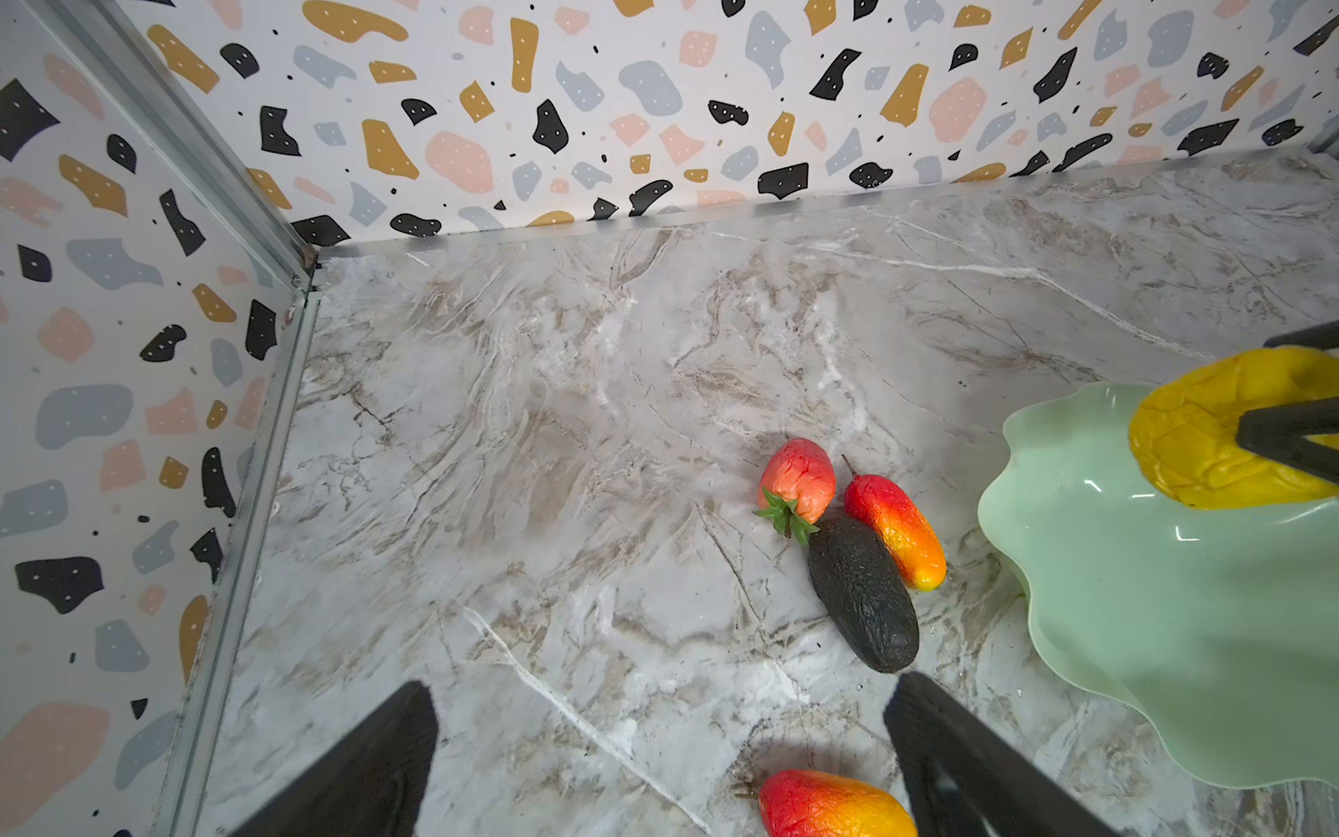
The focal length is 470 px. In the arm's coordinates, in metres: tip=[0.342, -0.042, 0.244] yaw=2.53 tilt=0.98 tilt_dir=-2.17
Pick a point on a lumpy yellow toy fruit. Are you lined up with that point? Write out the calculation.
Lumpy yellow toy fruit: at (1197, 466)
Where the gripper would land if lowered straight down: (661, 717)
Error right in the picture ≈ 0.240 m
Error up in the picture ≈ 0.089 m
Picture right, in the arm's axes = (cos(yaw), sin(yaw)) = (cos(2.53), sin(2.53)) = (-0.819, 0.574)
Picture up, in the arm's axes = (-sin(yaw), cos(yaw)) = (-0.574, -0.819)
Move = error right * picture right + error up * picture up = 0.240 * (-0.819, 0.574) + 0.089 * (-0.574, -0.819) = (-0.248, 0.065) m
Target = tip + move = (0.342, -0.042) + (-0.248, 0.065) = (0.094, 0.023) m
Length of the move = sqrt((-0.248)^2 + 0.065^2) = 0.256 m
Lined up (within 0.02 m)? 0.256 >= 0.02, so no
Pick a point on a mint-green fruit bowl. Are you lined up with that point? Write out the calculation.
Mint-green fruit bowl: at (1183, 605)
Where the gripper would land if lowered straight down: (661, 717)
Error right in the picture ≈ 0.357 m
Error up in the picture ≈ 0.060 m
Picture right, in the arm's axes = (cos(yaw), sin(yaw)) = (cos(2.53), sin(2.53)) = (-0.819, 0.574)
Picture up, in the arm's axes = (-sin(yaw), cos(yaw)) = (-0.574, -0.819)
Move = error right * picture right + error up * picture up = 0.357 * (-0.819, 0.574) + 0.060 * (-0.574, -0.819) = (-0.327, 0.156) m
Target = tip + move = (0.342, -0.042) + (-0.327, 0.156) = (0.015, 0.114) m
Length of the move = sqrt((-0.327)^2 + 0.156^2) = 0.362 m
Lined up (within 0.02 m)? 0.362 >= 0.02, so no
